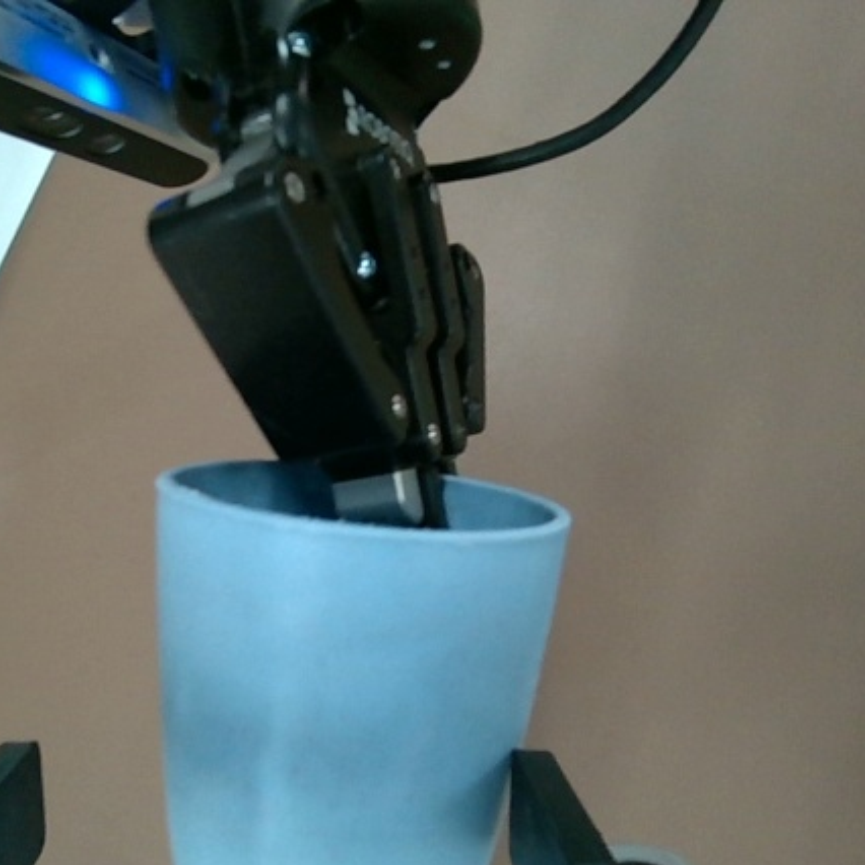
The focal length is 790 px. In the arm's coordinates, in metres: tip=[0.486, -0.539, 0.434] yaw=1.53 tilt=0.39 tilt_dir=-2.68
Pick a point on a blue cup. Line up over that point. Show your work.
Blue cup: pixel (350, 732)
Where the gripper would land: (273, 793)
Error right in the image ≈ 0.020 m
Error up in the image ≈ 0.013 m
Image right, in the arm's axes = (cos(yaw), sin(yaw)) = (cos(1.53), sin(1.53)) = (0.041, 0.999)
Image up, in the arm's axes = (-sin(yaw), cos(yaw)) = (-0.999, 0.041)
Move = error right × image right + error up × image up = 0.020 × (0.041, 0.999) + 0.013 × (-0.999, 0.041) = (-0.012, 0.021) m
New position = tip + move = (0.486, -0.539) + (-0.012, 0.021) = (0.474, -0.518) m
Length of the move = √((-0.012)² + 0.021²) = 0.024 m
Already lined up (within 0.02 m)? 0.024 ≥ 0.02, so no
